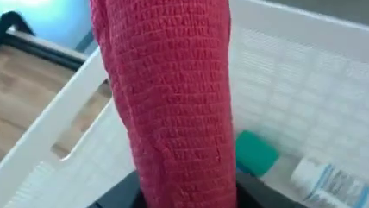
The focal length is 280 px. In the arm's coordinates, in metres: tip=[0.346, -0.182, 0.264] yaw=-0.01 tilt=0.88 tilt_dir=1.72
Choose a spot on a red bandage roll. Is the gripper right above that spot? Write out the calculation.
Red bandage roll: pixel (172, 110)
Going straight down, the gripper lands at: (194, 184)
Gap right in the picture ≈ -0.001 m
Gap up in the picture ≈ 0.004 m
Picture right, in the arm's axes = (cos(yaw), sin(yaw)) = (cos(-0.01), sin(-0.01)) = (1.000, -0.010)
Picture up, in the arm's axes = (-sin(yaw), cos(yaw)) = (0.010, 1.000)
Move = gap right × picture right + gap up × picture up = -0.001 × (1.000, -0.010) + 0.004 × (0.010, 1.000) = (-0.001, 0.004) m
Goal = tip + move = (0.346, -0.182) + (-0.001, 0.004) = (0.345, -0.178) m
Length of the move = √((-0.001)² + 0.004²) = 0.004 m
Lined up (within 0.02 m)? 0.004 < 0.02, so yes
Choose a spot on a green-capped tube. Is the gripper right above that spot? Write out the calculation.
Green-capped tube: pixel (255, 153)
Going straight down, the gripper lands at: (194, 184)
Gap right in the picture ≈ 0.055 m
Gap up in the picture ≈ 0.107 m
Picture right, in the arm's axes = (cos(yaw), sin(yaw)) = (cos(-0.01), sin(-0.01)) = (1.000, -0.010)
Picture up, in the arm's axes = (-sin(yaw), cos(yaw)) = (0.010, 1.000)
Move = gap right × picture right + gap up × picture up = 0.055 × (1.000, -0.010) + 0.107 × (0.010, 1.000) = (0.056, 0.106) m
Goal = tip + move = (0.346, -0.182) + (0.056, 0.106) = (0.402, -0.076) m
Length of the move = √(0.056² + 0.106²) = 0.120 m
Lined up (within 0.02 m)? 0.120 ≥ 0.02, so no
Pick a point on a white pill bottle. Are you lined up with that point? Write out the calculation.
White pill bottle: pixel (329, 187)
Going straight down, the gripper lands at: (194, 184)
Gap right in the picture ≈ 0.126 m
Gap up in the picture ≈ 0.062 m
Picture right, in the arm's axes = (cos(yaw), sin(yaw)) = (cos(-0.01), sin(-0.01)) = (1.000, -0.010)
Picture up, in the arm's axes = (-sin(yaw), cos(yaw)) = (0.010, 1.000)
Move = gap right × picture right + gap up × picture up = 0.126 × (1.000, -0.010) + 0.062 × (0.010, 1.000) = (0.127, 0.061) m
Goal = tip + move = (0.346, -0.182) + (0.127, 0.061) = (0.473, -0.121) m
Length of the move = √(0.127² + 0.061²) = 0.141 m
Lined up (within 0.02 m)? 0.141 ≥ 0.02, so no
